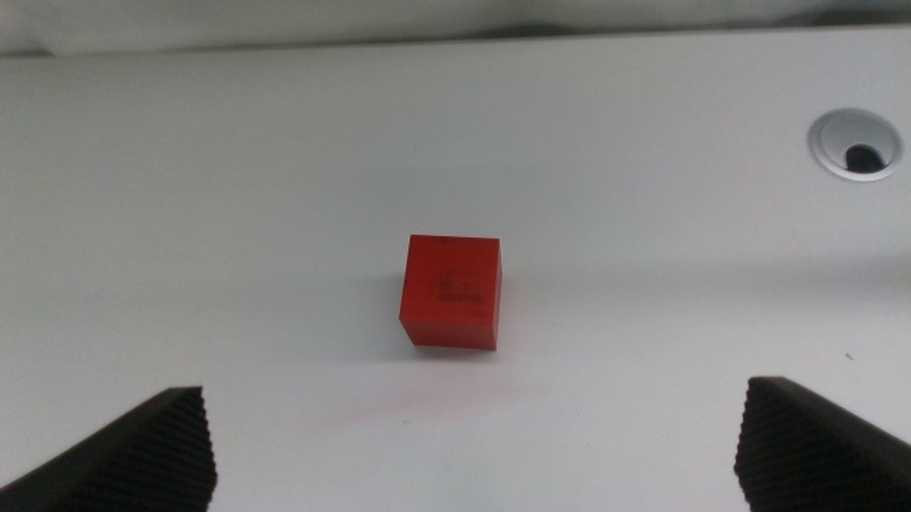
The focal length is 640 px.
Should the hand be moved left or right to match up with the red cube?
left

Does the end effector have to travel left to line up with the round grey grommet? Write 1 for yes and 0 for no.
0

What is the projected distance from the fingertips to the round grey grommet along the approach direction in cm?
32.0 centimeters

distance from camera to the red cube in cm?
34.8 centimeters

